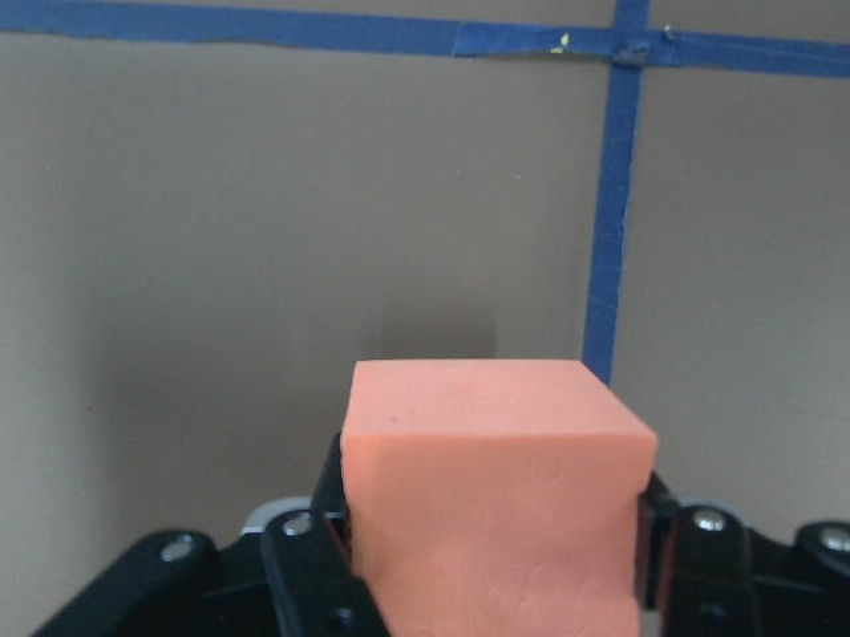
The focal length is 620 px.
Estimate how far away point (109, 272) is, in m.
0.18
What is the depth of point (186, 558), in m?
0.10
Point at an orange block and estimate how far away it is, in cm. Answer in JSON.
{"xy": [494, 474], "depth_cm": 12.0}
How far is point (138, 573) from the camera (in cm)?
9.6
